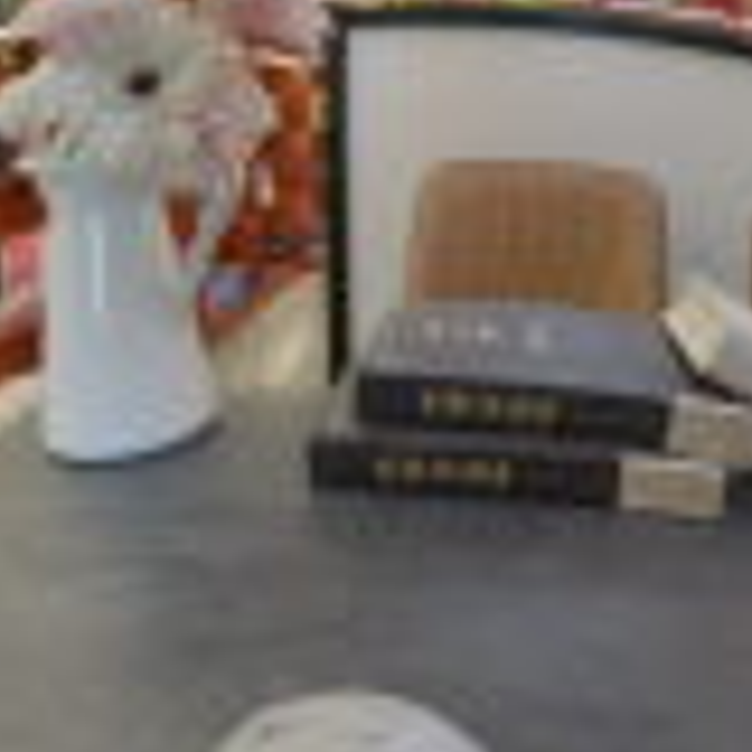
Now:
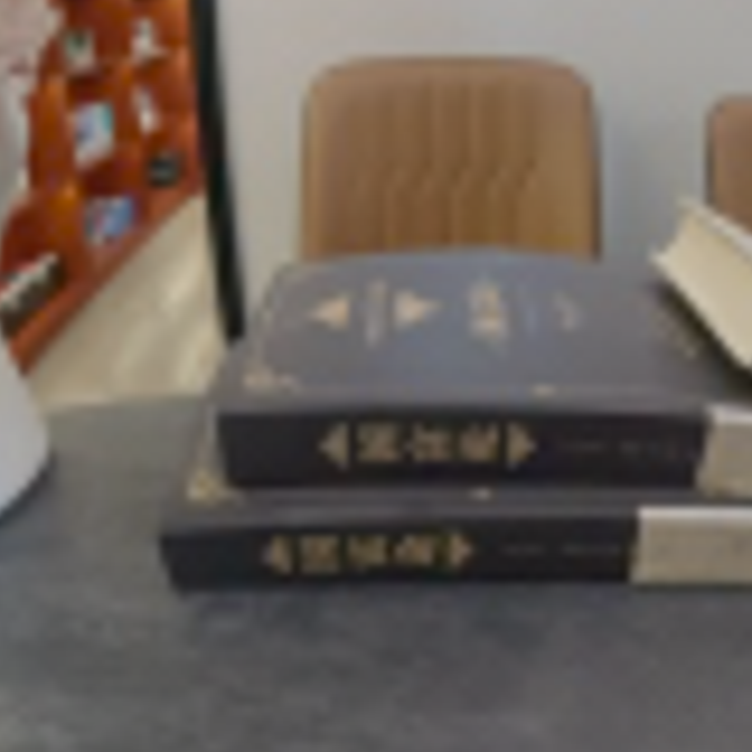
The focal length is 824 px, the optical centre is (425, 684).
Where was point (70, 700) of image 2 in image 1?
[234, 535]
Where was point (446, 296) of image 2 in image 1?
[511, 326]
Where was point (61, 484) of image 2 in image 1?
[225, 431]
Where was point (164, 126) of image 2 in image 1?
[280, 202]
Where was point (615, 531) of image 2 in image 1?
[606, 470]
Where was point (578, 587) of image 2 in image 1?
[583, 509]
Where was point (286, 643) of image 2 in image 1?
[383, 518]
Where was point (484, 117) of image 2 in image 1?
[570, 217]
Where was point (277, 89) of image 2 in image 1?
[394, 176]
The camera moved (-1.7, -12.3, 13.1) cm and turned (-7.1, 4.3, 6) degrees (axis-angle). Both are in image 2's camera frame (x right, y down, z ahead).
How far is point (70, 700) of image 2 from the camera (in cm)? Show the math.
Same point in image 1: (234, 535)
Lens distortion: too large to triangulate
Depth ≈ 27.1 cm
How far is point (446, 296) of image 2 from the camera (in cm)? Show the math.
Same point in image 1: (511, 326)
Lens distortion: too large to triangulate
Depth ≈ 33.8 cm
